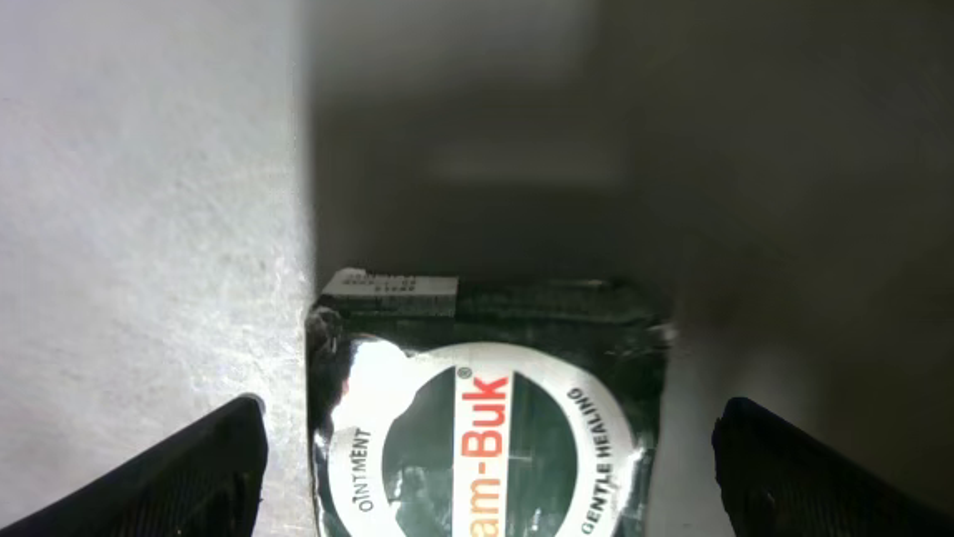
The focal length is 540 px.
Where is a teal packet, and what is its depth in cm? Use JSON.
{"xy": [487, 379], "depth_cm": 8.9}
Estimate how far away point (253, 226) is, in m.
0.107
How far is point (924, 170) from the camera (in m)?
0.107
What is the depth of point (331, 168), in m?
0.104
